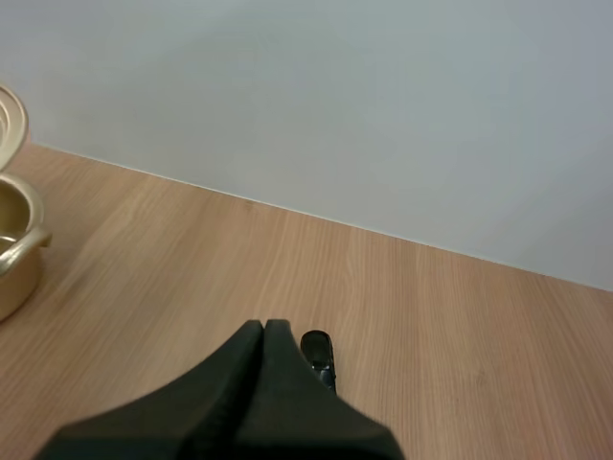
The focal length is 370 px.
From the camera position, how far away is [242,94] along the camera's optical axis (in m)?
0.382

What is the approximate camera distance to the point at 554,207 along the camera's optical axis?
404 millimetres

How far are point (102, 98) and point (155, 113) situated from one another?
6.3 centimetres

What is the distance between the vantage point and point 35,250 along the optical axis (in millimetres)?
300

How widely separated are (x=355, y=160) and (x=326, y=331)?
0.186 metres

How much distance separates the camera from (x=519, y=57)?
0.313 m

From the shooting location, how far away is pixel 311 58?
346mm

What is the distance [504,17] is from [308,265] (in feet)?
0.942

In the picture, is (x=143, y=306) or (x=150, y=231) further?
(x=150, y=231)

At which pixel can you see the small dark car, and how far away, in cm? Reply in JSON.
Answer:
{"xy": [318, 351], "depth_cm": 31.6}

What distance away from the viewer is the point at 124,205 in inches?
16.82

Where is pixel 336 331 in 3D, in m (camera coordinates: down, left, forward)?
(0.093, -0.027, 0.357)

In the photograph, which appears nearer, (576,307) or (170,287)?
(170,287)

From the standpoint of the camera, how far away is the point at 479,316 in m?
0.401

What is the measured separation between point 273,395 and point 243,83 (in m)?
0.360

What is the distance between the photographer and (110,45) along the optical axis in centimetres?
37.1

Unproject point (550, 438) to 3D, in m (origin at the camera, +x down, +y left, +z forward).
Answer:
(0.176, -0.208, 0.317)

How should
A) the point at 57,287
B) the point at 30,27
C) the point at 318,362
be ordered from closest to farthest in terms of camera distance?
the point at 318,362 < the point at 57,287 < the point at 30,27
